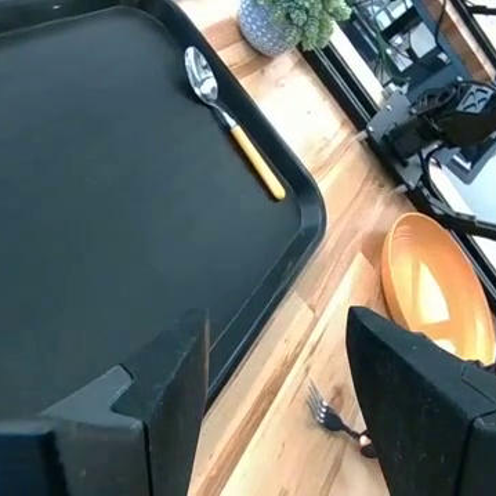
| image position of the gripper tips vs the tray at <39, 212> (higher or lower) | lower |
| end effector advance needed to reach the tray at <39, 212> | 9 inches |
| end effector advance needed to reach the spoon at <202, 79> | 17 inches |
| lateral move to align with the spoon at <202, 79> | 2 inches left |
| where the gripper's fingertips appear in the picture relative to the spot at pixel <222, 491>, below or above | above |
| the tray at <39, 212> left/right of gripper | left |
